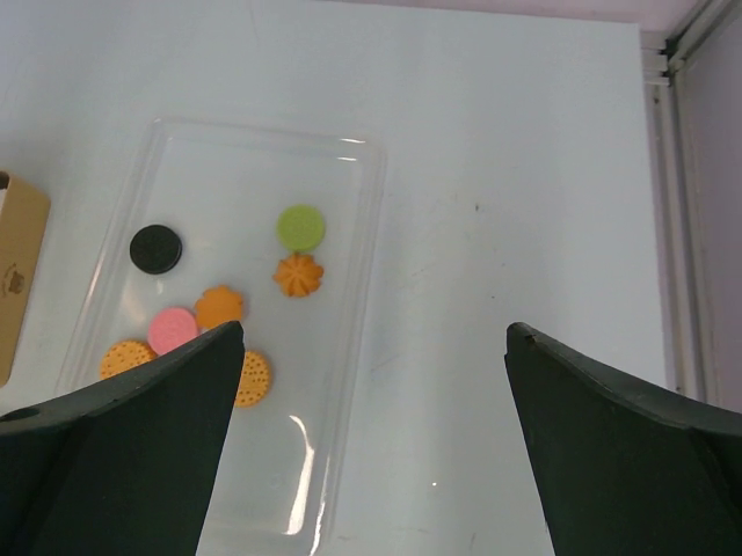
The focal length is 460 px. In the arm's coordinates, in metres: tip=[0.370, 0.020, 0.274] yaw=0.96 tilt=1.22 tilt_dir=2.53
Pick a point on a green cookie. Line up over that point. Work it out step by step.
Green cookie: pixel (299, 227)
Where the gripper would land: (377, 396)
Error right in the picture ≈ -0.073 m
Error up in the picture ≈ 0.151 m
Picture right, in the arm's axes = (cos(yaw), sin(yaw)) = (cos(0.96), sin(0.96)) = (0.574, 0.819)
Picture up, in the arm's axes = (-sin(yaw), cos(yaw)) = (-0.819, 0.574)
Move = error right × picture right + error up × picture up = -0.073 × (0.574, 0.819) + 0.151 × (-0.819, 0.574) = (-0.166, 0.027) m
Target = tip + move = (0.370, 0.020) + (-0.166, 0.027) = (0.204, 0.047) m
Distance to move = √((-0.166)² + 0.027²) = 0.168 m
Lined up to begin with (within 0.02 m)? 0.168 ≥ 0.02, so no
